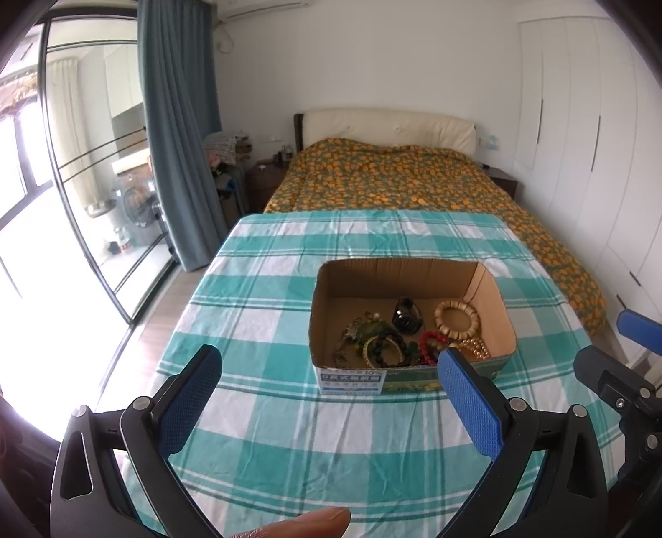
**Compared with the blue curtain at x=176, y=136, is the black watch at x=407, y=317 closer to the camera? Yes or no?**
Yes

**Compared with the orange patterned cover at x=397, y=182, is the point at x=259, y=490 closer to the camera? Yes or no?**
Yes

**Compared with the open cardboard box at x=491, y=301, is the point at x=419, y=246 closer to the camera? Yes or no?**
No

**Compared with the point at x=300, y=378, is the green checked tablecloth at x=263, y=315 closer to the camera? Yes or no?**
No

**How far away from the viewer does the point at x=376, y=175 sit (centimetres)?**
188.4 cm

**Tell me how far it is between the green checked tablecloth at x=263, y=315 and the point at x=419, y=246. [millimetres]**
412 mm

